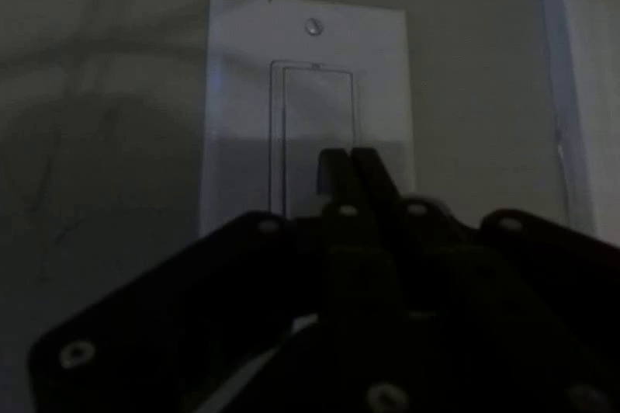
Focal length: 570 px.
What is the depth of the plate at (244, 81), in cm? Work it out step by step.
True size ~ 8.1 cm
Edges: (205, 112), (412, 122)
Apparent size = sqrt((412 - 205)**2 + (122 - 112)**2) = 207 px
Depth = focal length * true size / apparent size = 570 * 8.1 / 207 = 22.3 cm
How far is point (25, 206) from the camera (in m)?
0.187
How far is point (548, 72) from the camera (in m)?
0.244
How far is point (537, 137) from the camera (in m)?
0.235
